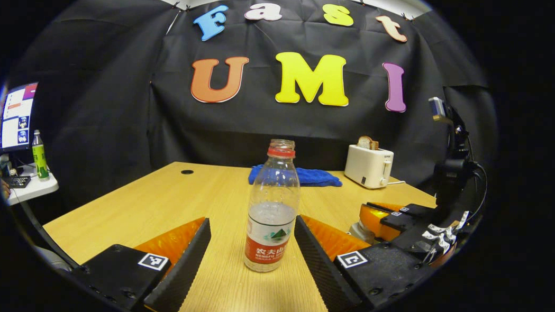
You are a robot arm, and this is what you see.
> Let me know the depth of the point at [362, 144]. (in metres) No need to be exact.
Close to 0.63 metres.
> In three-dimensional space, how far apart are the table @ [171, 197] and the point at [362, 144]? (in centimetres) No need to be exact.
Around 71 centimetres, point to point.
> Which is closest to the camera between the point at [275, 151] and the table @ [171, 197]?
Closer: the point at [275, 151]
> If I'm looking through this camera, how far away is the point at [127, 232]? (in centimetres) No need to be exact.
Around 19 centimetres.
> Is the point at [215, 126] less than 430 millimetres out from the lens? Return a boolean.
False
